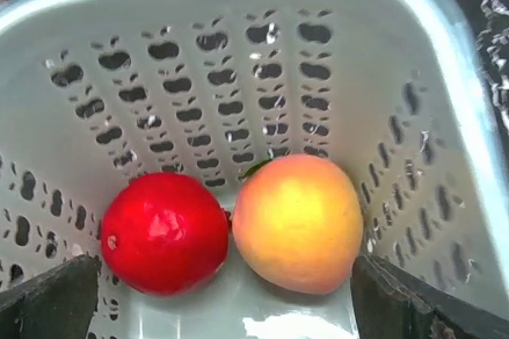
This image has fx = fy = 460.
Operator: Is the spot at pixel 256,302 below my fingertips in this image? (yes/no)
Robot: Yes
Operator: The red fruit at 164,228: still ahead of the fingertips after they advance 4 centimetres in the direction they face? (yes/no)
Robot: Yes
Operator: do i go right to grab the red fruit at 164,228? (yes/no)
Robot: No
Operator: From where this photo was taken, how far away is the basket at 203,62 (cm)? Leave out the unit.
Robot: 21.0
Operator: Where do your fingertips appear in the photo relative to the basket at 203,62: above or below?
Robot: Below
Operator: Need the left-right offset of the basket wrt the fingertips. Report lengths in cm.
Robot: left 1.1
